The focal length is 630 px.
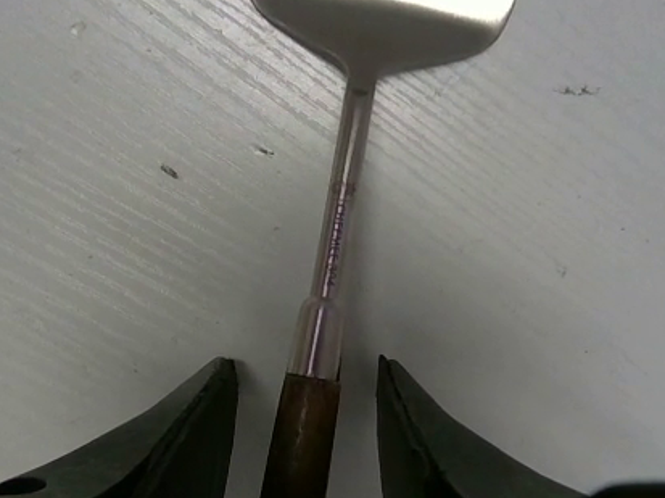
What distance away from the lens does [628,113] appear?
0.142 metres

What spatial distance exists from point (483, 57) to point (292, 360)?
0.077m

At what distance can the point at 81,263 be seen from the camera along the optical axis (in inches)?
5.65

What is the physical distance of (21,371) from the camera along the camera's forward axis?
5.76 inches

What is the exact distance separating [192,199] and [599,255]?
9.4 cm

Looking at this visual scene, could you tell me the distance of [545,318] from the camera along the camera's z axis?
147mm

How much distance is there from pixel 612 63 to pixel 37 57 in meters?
0.124

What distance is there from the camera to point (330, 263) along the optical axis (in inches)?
5.58

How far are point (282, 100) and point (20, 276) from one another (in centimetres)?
7.2

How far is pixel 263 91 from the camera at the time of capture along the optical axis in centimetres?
14.0

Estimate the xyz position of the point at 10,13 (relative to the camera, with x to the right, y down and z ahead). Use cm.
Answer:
(-6.8, -5.0, 13.7)

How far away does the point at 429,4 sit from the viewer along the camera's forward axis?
0.138 meters

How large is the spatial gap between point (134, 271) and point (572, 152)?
0.102m

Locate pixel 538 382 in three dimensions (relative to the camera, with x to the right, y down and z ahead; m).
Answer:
(0.050, 0.032, 0.149)

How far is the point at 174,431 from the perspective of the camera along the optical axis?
97 mm

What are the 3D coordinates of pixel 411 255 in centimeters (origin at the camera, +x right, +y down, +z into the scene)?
(1.8, 0.2, 14.5)

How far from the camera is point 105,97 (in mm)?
139
